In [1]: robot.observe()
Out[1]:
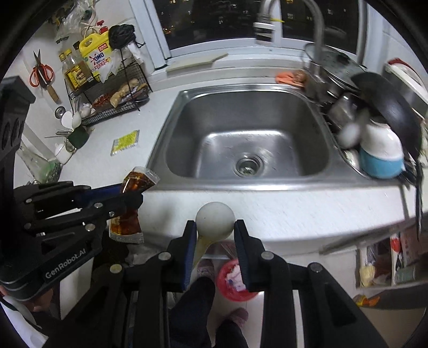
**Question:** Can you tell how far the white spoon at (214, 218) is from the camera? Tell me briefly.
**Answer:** I'd say 5.0 inches.

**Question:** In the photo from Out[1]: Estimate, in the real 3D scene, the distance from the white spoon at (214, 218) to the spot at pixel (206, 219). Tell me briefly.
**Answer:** 0.3 inches or so.

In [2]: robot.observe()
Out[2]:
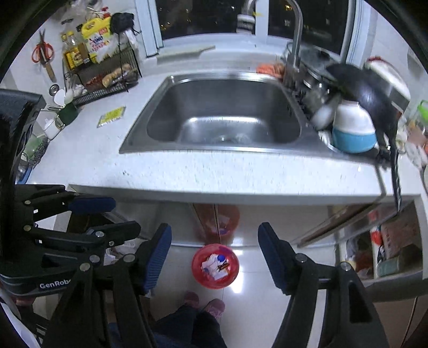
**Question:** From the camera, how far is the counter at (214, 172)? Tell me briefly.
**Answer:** Somewhere near 12.0 inches.

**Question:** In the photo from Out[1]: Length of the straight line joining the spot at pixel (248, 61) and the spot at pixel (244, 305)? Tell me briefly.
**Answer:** About 49.2 inches, straight-line.

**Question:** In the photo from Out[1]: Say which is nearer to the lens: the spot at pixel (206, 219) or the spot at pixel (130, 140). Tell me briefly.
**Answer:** Closer: the spot at pixel (206, 219)

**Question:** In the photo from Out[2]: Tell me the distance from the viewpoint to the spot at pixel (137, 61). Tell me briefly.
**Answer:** It's 20.4 inches away.

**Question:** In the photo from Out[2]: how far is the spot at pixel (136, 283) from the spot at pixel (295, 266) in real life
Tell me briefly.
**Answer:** 3.2 inches

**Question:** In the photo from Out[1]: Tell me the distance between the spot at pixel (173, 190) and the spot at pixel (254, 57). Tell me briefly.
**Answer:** My estimate is 22.9 inches.

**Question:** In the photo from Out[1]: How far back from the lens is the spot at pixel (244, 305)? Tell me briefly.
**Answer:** Roughly 30.5 inches from the viewpoint.

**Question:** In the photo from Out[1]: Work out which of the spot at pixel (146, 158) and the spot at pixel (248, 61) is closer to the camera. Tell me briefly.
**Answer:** The spot at pixel (146, 158), I think.

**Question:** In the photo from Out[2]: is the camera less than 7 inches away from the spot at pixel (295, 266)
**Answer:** yes

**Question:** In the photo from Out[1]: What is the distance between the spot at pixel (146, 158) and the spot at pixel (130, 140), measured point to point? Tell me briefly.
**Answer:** Around 4.1 inches.

